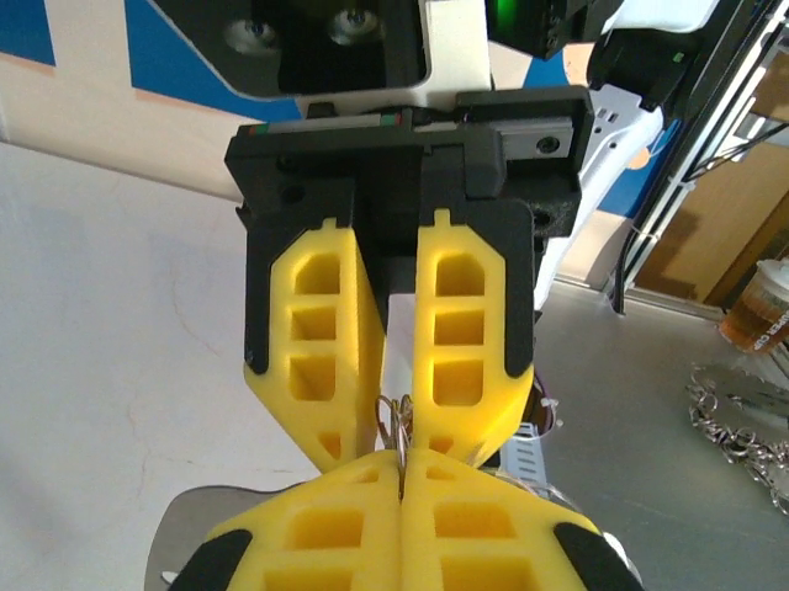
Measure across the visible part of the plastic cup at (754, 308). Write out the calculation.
Real size ~ 11.8 cm
Edge pixels: (754, 276), (754, 352)
Size in the image = 352 - 276 = 76 px
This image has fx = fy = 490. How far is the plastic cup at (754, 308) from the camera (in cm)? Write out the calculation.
Depth = focal length * real size / size in the image = 490 * 11.8 / 76 = 76.1 cm
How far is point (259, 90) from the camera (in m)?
0.110
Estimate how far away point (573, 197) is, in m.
0.133
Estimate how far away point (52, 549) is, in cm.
33.2
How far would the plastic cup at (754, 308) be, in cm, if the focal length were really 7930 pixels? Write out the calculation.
Depth = focal length * real size / size in the image = 7930 * 11.8 / 76 = 1231.2 cm
